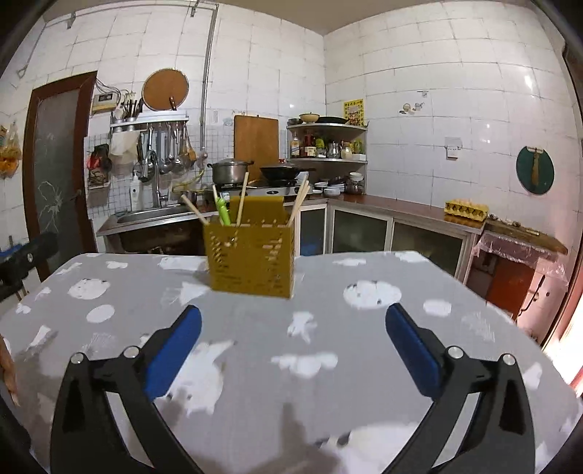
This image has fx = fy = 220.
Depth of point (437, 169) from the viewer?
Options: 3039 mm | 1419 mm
1419 mm
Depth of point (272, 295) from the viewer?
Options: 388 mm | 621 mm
388 mm
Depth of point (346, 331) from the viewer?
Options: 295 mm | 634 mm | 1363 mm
295 mm
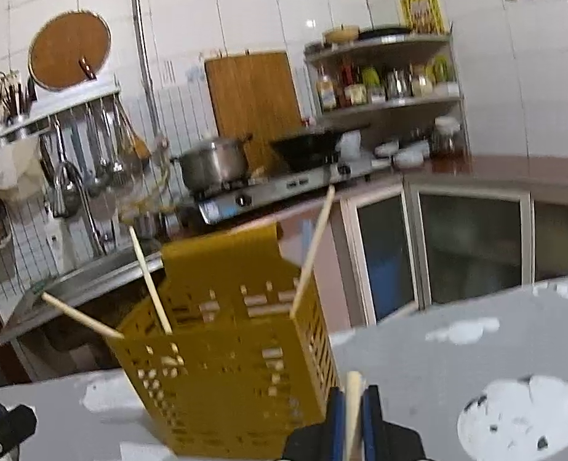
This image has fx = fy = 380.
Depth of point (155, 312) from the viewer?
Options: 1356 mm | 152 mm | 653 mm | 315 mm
315 mm
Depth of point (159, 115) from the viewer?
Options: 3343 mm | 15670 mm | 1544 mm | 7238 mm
1544 mm
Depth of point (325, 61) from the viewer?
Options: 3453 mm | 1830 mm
1830 mm
